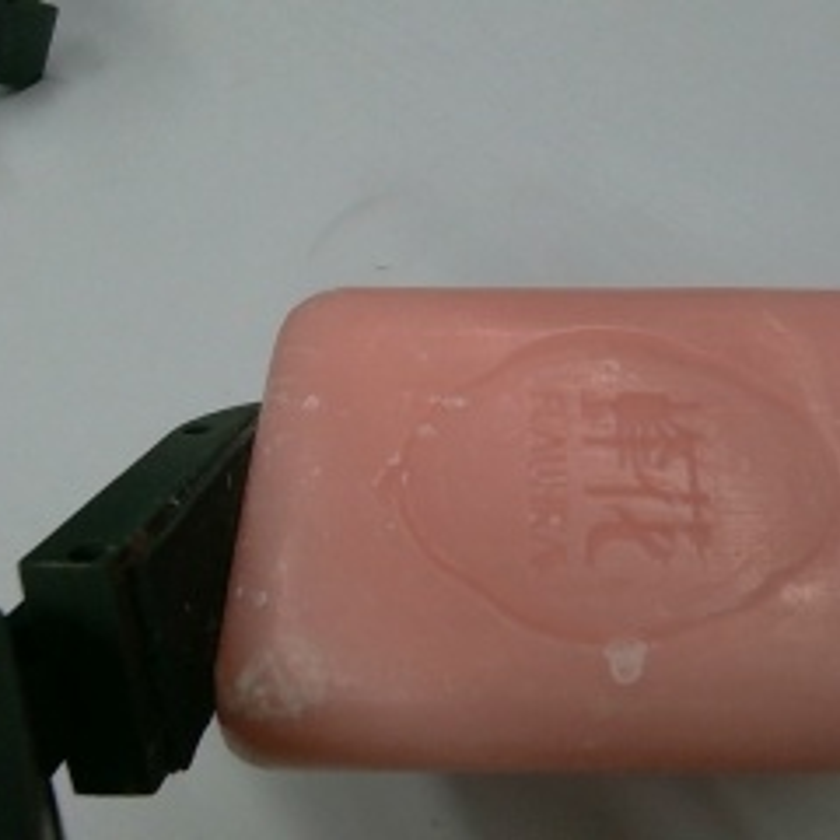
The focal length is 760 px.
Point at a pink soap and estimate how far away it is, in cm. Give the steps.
Position in the image: (614, 554)
Opposite edges: (618, 769), (622, 293)
Span in the image = √((622 - 618)² + (769 - 293)²) = 476 px
Physical span ≈ 4.9 cm
Depth = focal length × physical span / span in the image = 760 × 4.9 / 476 = 7.8 cm
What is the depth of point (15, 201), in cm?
18.2
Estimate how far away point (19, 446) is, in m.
0.148
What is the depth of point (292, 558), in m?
0.074
